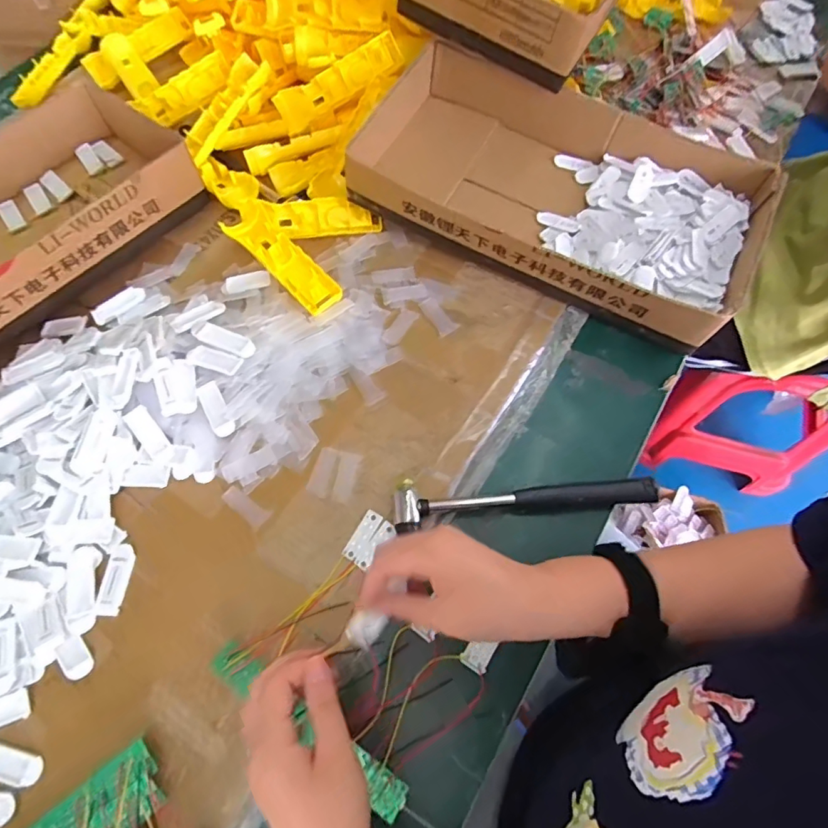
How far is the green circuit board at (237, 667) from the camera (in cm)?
39.1
